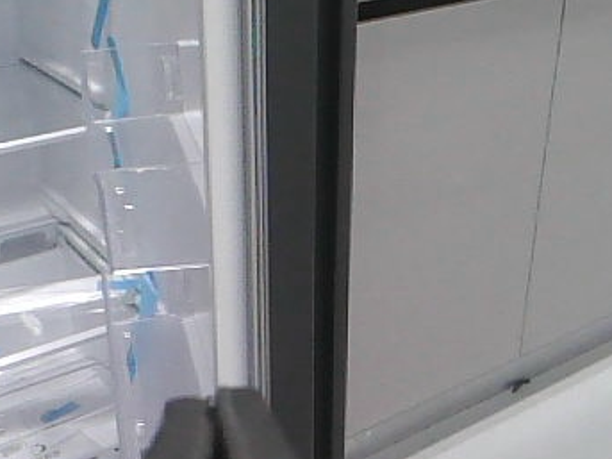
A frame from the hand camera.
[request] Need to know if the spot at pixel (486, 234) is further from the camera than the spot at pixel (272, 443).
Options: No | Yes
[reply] Yes
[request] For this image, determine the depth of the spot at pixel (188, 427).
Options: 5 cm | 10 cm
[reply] 10 cm
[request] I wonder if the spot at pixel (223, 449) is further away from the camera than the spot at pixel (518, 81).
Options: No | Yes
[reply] No
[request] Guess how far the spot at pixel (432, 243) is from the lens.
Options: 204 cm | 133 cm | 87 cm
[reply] 133 cm
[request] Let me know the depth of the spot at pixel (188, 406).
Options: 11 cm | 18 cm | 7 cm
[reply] 11 cm
